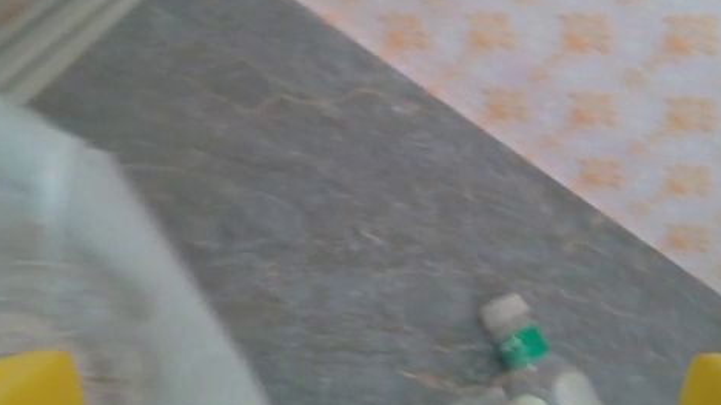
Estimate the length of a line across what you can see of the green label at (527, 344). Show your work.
Physical span ≈ 3.8 cm
Edge pixels: (503, 357), (543, 337)
Apparent span = √((543 − 503)² + (357 − 337)²) = 45 px
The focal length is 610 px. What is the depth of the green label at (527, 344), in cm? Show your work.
Distance = focal length × physical span ÷ apparent span = 610 × 3.8 ÷ 45 = 51.5 cm
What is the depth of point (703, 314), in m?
0.731
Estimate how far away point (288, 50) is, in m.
0.615
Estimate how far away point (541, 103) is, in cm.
66.9
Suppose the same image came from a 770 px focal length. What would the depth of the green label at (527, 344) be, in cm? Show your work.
Distance = focal length × physical span ÷ apparent span = 770 × 3.8 ÷ 45 = 65.0 cm
